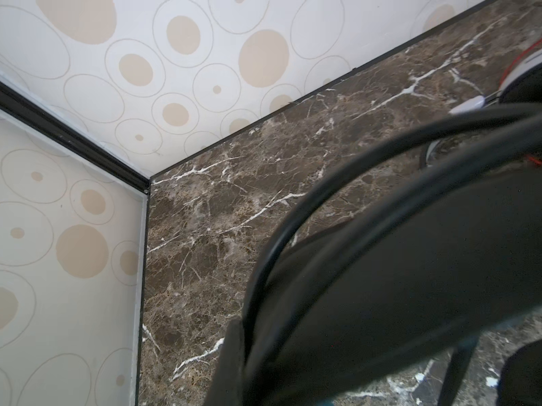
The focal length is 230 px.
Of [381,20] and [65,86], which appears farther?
[381,20]

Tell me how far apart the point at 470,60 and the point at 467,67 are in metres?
0.01

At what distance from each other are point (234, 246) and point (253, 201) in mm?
92

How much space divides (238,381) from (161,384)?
43.5 cm

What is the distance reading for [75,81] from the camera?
1.288 feet

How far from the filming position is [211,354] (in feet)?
1.20

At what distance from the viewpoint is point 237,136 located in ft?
1.77

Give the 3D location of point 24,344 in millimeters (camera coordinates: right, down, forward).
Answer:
(-368, 199, 306)

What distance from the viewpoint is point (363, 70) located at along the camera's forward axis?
48.5 centimetres

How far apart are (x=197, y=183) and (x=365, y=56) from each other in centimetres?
45.1

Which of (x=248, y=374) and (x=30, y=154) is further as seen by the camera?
(x=30, y=154)

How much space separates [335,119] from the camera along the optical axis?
0.46 m

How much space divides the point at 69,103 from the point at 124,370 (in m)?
0.51

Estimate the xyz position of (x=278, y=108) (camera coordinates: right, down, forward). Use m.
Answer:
(0.015, -0.214, 0.555)

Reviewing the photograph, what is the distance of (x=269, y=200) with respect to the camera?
1.450 feet

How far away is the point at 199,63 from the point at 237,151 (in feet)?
0.59

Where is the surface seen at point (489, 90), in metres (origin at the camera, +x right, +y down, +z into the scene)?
(0.333, -0.161, 0.383)

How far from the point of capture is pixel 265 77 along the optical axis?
48.9 centimetres

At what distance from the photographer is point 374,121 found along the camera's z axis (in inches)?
16.98

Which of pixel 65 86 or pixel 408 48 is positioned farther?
pixel 408 48

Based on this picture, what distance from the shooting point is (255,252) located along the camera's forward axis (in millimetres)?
410
